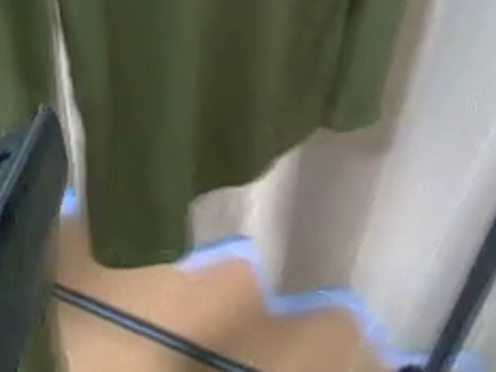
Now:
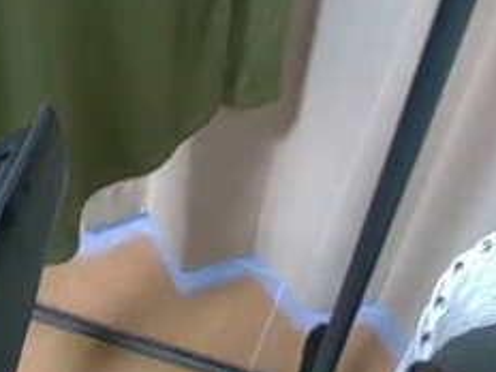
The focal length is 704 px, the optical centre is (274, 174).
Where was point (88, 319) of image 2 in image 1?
[179, 336]
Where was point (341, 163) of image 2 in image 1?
[444, 203]
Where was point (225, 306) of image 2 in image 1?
[315, 337]
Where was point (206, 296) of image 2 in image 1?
[295, 325]
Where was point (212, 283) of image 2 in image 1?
[303, 312]
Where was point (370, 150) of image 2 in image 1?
[476, 193]
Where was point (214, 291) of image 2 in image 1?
[305, 321]
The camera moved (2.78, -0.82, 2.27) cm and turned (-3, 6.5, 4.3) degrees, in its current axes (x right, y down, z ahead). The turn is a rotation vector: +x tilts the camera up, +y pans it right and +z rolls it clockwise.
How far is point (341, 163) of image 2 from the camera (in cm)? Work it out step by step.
Match in image 1: (444, 203)
Lens distortion: small
Without the rotation = (444, 203) rotated by (3, -6.5, -4.3) degrees = (362, 156)
Parallax in x = 362 - 341 = 21 px
Pixels from centre = 362 - 274 = 88 px
Depth = (focal length * move right - pixels from centre * move ahead) / parallax = (704 * 2.78 - 88 * 2.27) / 21 = (1957.12 - 199.76) / 21 = 1757.36 / 21 = 83.7 cm
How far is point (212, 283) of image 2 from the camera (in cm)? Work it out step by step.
Match in image 1: (303, 312)
Lens distortion: small
Without the rotation = (303, 312) rotated by (3, -6.5, -4.3) degrees = (232, 275)
Parallax in x = 232 - 212 = 20 px
Pixels from centre = 232 - 274 = -42 px
Depth = (focal length * move right - pixels from centre * move ahead) / parallax = (704 * 2.78 - (-42) * 2.27) / 20 = (1957.12 - (-95.34)) / 20 = 2052.46 / 20 = 102.6 cm
